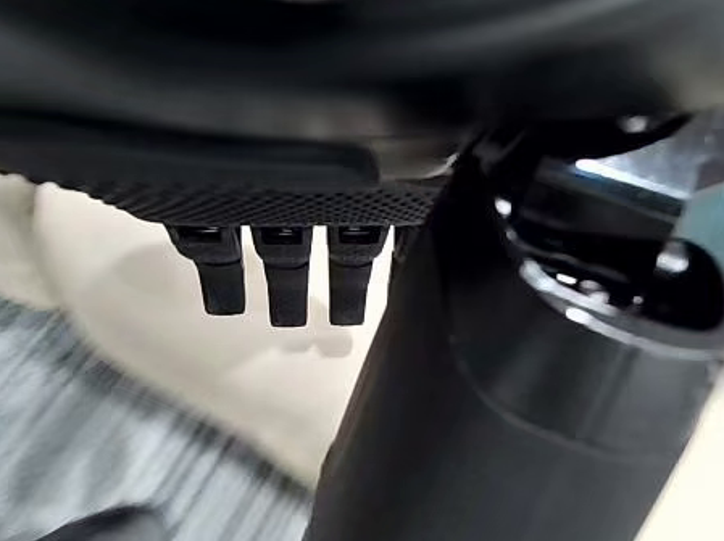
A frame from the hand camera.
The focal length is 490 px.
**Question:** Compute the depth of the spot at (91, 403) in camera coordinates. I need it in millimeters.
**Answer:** 578mm

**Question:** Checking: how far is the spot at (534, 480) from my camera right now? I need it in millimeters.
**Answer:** 65mm

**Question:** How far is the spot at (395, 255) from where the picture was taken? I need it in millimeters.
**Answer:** 126mm

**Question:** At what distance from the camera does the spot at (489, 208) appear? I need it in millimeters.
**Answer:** 62mm

